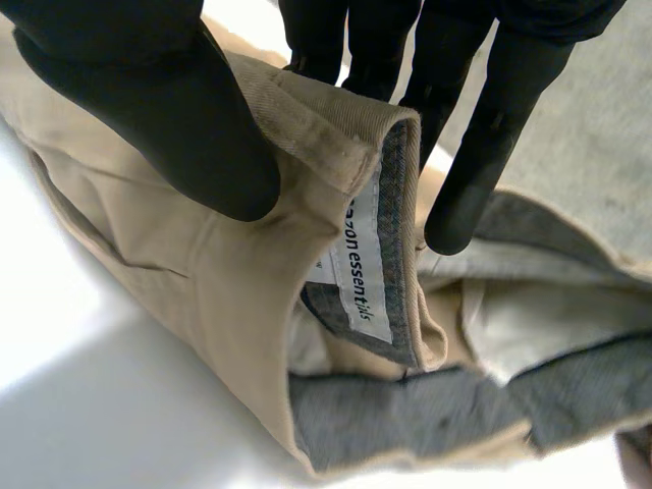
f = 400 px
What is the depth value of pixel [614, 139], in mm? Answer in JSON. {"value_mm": 593}
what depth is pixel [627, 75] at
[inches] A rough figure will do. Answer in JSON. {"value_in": 22}
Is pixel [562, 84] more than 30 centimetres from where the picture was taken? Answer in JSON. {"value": true}
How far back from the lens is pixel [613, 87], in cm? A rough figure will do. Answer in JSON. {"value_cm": 57}
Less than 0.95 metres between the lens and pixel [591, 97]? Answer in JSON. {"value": true}
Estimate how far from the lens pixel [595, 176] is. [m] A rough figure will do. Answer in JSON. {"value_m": 0.62}
